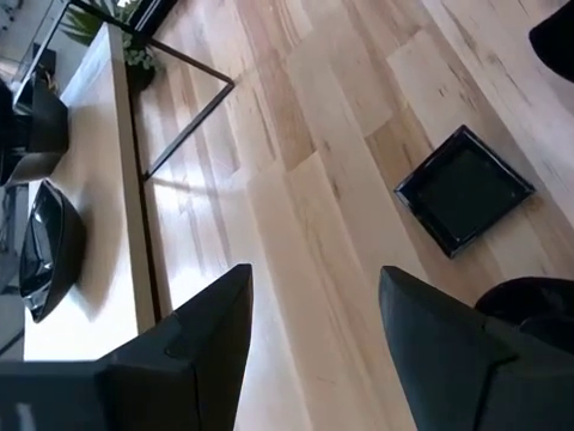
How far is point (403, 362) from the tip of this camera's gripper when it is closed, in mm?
30

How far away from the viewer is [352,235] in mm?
321

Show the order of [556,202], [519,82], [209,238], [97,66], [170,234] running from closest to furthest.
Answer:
[556,202], [519,82], [97,66], [209,238], [170,234]

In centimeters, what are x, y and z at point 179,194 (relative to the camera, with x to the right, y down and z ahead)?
(-14.0, -2.7, 50.6)

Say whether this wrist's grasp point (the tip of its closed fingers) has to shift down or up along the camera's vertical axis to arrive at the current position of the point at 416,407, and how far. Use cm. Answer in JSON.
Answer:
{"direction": "down", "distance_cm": 2.2}

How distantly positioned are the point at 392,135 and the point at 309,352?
193 mm

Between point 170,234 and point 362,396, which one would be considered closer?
point 362,396

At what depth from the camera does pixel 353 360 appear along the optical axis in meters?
0.299

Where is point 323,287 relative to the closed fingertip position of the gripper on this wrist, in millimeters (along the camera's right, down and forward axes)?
(21, 42, 220)

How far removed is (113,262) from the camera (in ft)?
0.898

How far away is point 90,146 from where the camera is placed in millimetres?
340

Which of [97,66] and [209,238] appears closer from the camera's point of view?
[97,66]

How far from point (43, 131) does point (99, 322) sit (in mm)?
196

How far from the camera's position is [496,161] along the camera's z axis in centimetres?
25.3

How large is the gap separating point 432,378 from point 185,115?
51.2cm

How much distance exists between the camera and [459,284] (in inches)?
10.15

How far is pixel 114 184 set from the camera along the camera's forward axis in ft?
0.959

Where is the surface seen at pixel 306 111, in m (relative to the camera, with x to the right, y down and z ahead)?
(0.019, -0.101, 0.381)

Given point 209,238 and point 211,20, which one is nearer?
point 209,238

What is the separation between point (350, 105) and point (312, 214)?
10.3 centimetres

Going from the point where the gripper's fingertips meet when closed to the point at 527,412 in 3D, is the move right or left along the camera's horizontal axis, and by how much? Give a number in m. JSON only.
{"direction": "right", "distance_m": 0.023}

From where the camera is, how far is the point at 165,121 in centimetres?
56.6

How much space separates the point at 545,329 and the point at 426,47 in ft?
0.725

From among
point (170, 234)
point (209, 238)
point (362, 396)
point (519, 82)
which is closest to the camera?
point (519, 82)

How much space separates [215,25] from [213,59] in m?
0.051

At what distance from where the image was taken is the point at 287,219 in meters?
0.371

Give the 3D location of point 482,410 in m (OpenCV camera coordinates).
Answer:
(0.032, 0.032, 0.062)
